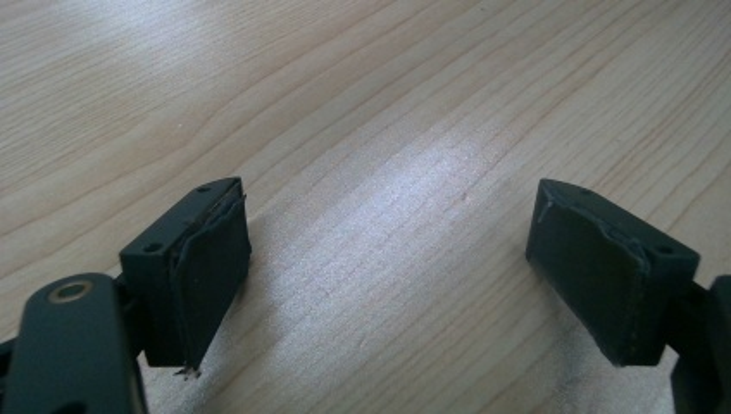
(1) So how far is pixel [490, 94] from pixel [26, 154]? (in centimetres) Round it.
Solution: My estimate is 15 cm.
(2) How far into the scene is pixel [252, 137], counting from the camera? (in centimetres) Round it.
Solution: 12 cm or so.
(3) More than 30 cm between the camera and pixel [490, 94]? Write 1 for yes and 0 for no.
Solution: 0
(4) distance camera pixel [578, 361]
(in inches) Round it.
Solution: That's 4 in.
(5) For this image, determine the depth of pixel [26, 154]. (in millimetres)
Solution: Roughly 117 mm from the viewpoint.
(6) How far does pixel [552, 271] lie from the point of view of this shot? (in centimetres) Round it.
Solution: 7 cm from the camera.
